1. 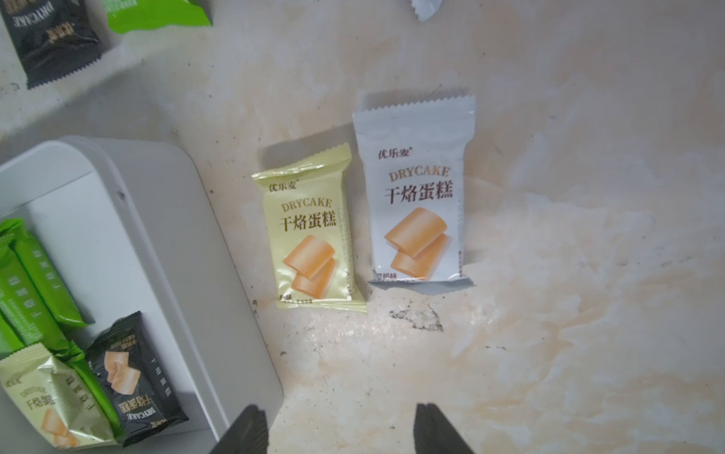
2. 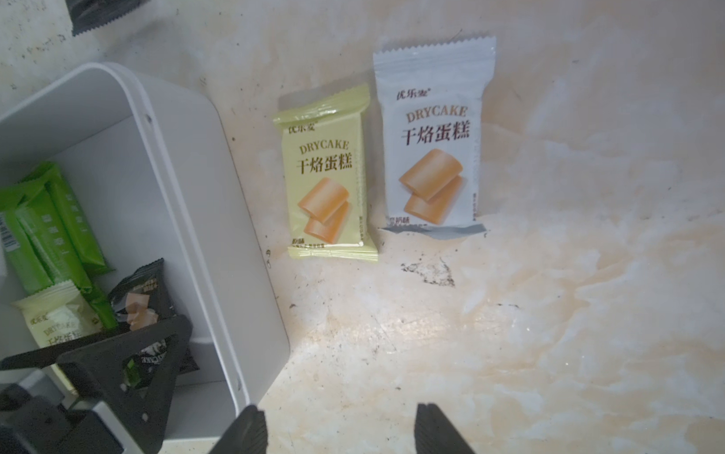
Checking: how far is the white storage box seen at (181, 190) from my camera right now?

Depth: 137mm.

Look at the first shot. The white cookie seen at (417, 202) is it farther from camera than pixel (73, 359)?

no

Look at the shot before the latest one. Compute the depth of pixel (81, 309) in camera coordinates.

200mm.

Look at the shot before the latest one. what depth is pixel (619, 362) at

Roughly 163mm from the viewpoint.

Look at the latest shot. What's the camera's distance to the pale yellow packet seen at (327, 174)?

158mm, roughly.

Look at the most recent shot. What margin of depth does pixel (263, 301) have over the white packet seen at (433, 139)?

My estimate is 36mm.

